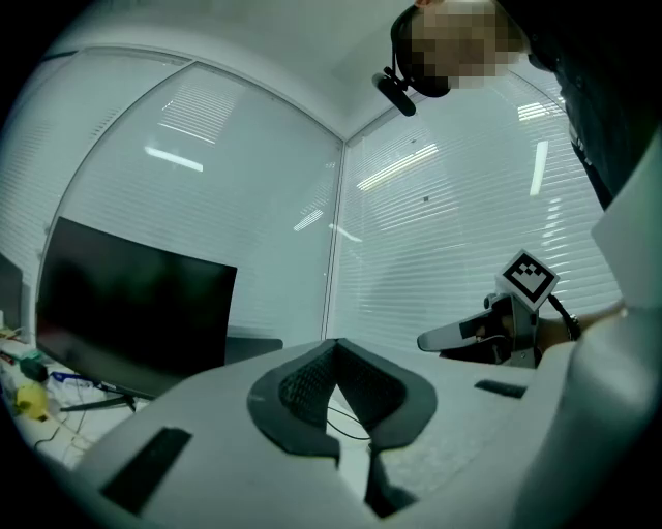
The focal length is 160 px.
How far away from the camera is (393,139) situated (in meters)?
0.668

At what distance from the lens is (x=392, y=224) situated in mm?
596

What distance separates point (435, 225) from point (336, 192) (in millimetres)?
634

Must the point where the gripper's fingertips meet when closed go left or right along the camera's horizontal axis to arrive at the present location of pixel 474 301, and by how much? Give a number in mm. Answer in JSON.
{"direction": "right", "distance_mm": 380}

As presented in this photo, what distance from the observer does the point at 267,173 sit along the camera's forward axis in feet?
2.080

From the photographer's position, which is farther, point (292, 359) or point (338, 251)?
point (338, 251)

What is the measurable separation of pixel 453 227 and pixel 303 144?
0.902m

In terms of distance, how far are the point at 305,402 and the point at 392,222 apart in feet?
2.084

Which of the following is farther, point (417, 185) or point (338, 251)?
point (338, 251)

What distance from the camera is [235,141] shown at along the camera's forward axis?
1.762 feet

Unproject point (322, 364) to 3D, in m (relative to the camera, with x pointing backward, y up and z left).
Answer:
(-0.085, -0.061, 0.006)

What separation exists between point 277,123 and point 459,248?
107.2 centimetres

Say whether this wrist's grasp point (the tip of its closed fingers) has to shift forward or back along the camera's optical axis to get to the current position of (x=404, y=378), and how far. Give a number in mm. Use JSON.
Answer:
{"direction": "back", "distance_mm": 54}

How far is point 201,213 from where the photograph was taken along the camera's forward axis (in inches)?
17.77

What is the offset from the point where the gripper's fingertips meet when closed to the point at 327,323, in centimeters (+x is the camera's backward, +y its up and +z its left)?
(-61.7, -23.9, 3.1)

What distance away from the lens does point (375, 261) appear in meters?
0.620

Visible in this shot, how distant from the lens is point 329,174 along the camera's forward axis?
0.893 metres

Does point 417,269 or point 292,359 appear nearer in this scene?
point 292,359

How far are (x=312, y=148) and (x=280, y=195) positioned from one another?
45.1 cm

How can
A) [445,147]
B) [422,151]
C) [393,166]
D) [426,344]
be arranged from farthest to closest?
1. [393,166]
2. [422,151]
3. [445,147]
4. [426,344]

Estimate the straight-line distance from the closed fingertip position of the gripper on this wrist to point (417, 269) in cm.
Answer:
46.8

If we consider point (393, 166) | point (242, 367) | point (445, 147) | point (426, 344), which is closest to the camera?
point (242, 367)

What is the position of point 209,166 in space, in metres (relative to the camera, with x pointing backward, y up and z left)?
(-0.469, 0.389, 0.491)

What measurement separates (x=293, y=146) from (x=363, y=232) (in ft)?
2.083

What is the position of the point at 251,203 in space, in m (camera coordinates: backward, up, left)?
(-0.580, 0.252, 0.331)

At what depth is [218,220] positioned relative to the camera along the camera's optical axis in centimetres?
49.3

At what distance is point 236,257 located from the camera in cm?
52.5
